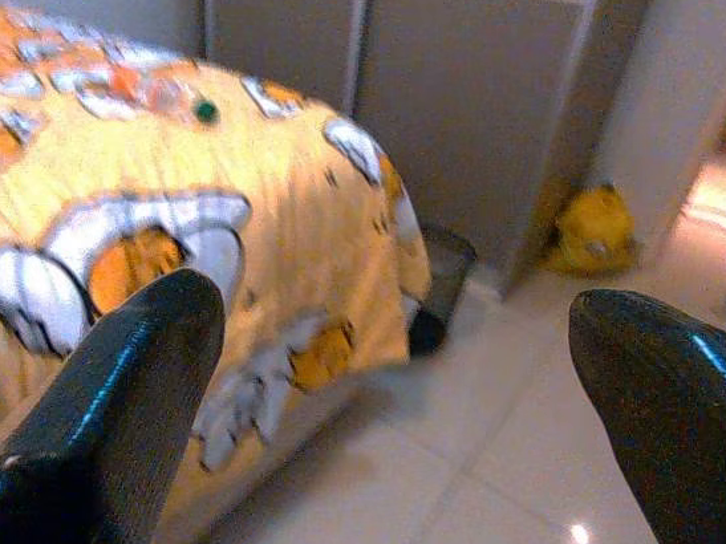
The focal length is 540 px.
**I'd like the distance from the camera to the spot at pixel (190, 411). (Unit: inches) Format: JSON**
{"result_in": 3.6}

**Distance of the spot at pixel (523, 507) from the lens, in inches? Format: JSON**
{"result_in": 37.8}

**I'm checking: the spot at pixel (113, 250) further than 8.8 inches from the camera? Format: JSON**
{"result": true}

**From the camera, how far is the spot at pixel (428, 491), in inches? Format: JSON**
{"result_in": 37.7}

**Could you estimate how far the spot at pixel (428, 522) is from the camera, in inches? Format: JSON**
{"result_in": 35.9}

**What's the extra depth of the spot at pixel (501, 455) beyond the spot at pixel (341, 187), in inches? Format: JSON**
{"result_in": 11.5}

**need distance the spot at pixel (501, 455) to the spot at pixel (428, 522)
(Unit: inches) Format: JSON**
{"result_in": 8.7}

